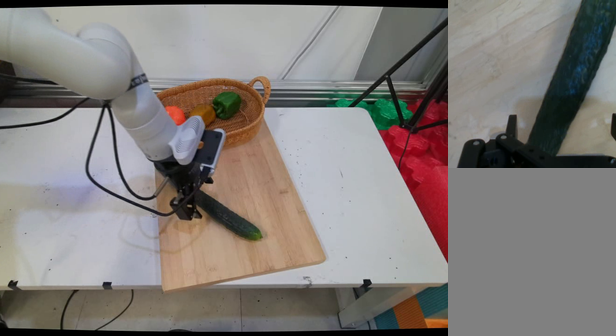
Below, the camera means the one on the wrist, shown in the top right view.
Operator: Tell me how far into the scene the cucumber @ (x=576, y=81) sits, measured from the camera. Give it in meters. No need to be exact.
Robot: 0.21 m
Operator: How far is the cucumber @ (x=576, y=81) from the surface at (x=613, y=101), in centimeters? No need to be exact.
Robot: 6 cm
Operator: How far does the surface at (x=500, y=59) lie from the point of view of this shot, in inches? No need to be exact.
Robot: 10 in
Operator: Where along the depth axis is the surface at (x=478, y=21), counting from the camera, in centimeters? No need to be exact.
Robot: 26 cm
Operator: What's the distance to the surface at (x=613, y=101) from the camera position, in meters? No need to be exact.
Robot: 0.24 m
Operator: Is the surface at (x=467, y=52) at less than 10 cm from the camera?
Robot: no
